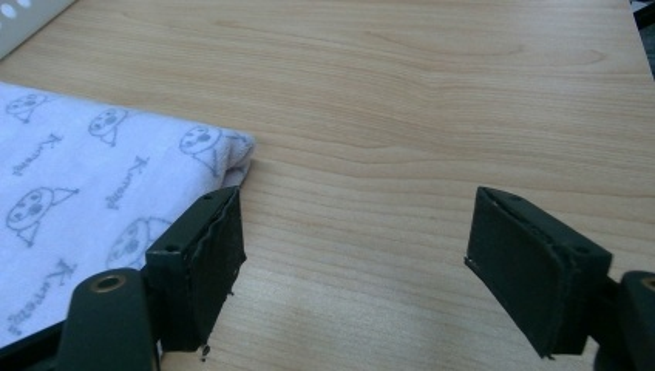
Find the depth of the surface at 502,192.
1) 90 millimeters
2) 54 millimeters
1
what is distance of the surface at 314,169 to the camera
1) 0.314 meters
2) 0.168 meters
2
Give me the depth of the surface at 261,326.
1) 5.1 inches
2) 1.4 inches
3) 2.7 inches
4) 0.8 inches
1
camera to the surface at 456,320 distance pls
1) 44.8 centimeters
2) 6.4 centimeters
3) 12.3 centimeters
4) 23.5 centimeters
3
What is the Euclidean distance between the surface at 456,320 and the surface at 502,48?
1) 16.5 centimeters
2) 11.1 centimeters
1
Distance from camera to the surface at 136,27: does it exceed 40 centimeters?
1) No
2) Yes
1
